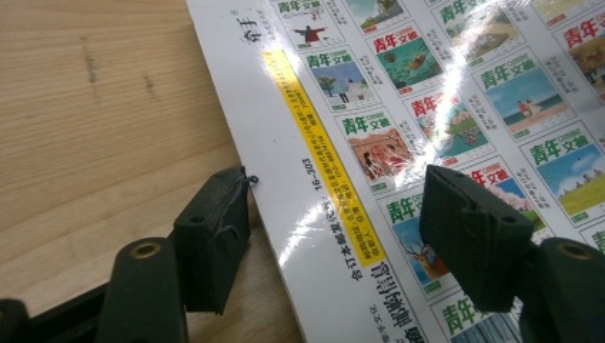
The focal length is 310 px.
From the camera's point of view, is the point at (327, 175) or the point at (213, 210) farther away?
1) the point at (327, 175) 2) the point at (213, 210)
1
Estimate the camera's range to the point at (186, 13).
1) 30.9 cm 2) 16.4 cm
2
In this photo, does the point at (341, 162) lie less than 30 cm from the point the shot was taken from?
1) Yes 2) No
1
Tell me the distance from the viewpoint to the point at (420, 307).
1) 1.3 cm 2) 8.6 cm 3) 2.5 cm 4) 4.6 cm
2
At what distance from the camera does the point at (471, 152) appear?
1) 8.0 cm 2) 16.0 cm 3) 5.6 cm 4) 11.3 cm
4
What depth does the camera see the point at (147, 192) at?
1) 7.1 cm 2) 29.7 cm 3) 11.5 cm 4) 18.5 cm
3
